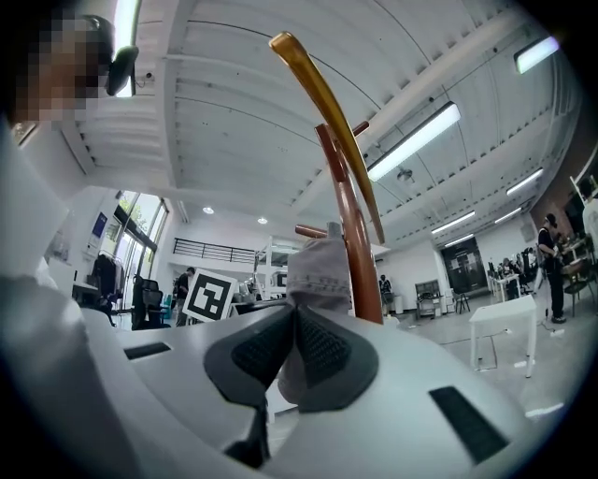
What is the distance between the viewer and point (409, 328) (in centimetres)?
311.1

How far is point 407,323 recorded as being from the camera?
3.416 meters

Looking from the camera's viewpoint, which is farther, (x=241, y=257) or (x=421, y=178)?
(x=241, y=257)

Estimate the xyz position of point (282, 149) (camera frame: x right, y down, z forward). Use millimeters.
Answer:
(-194, -1061, 1550)

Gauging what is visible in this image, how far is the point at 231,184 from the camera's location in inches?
80.82

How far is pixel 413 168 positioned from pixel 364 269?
100.07 inches

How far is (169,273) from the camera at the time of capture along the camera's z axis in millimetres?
5634

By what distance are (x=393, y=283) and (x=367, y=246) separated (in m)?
6.404

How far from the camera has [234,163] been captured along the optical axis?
1687 mm

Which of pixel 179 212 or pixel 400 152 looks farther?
pixel 179 212

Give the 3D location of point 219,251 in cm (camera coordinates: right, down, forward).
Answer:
(-433.4, 77.0, 712.5)

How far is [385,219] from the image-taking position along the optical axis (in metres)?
2.980

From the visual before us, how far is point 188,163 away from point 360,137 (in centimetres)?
220.9

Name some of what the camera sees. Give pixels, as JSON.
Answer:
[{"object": "gold hanger", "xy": [321, 98]}]

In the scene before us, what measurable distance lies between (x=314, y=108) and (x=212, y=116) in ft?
3.410

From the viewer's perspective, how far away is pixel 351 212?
19.2cm

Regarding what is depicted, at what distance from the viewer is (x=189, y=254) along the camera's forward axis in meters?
6.351
